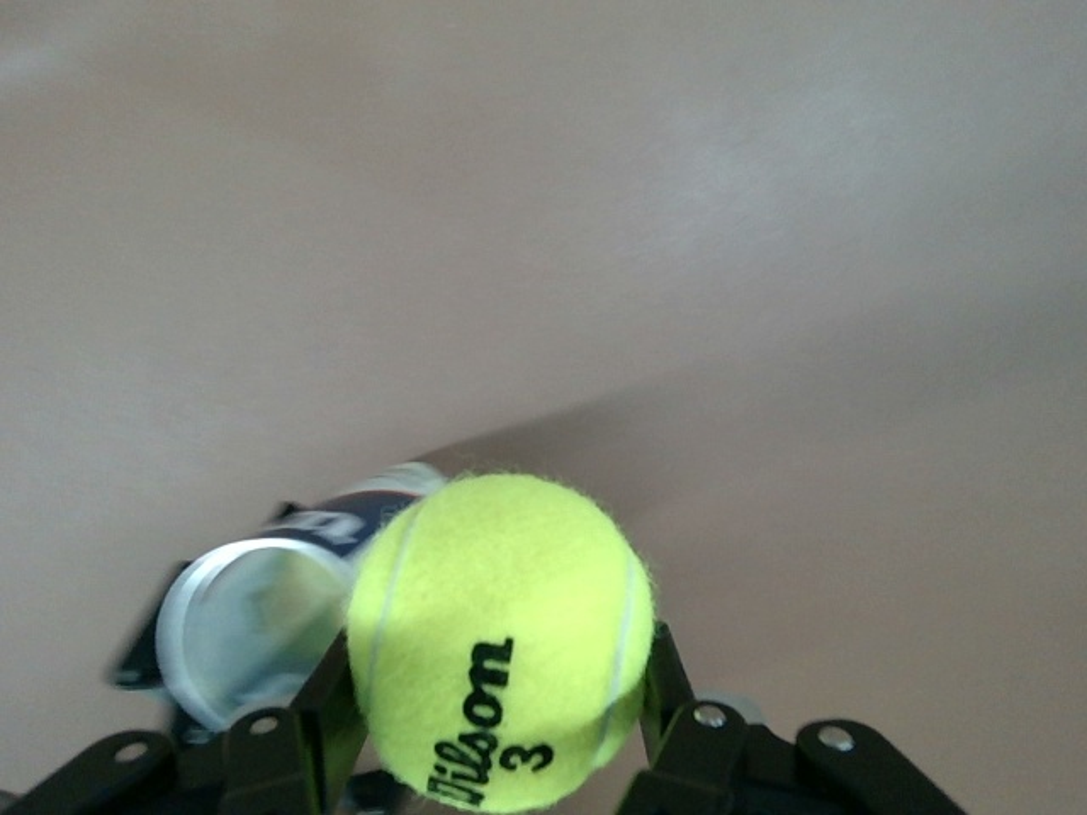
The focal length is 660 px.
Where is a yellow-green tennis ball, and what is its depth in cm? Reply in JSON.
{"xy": [500, 618], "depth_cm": 12.6}
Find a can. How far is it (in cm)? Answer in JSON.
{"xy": [250, 618], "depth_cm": 21.1}
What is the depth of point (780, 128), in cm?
39.2
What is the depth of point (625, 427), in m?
0.417
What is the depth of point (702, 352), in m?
0.411
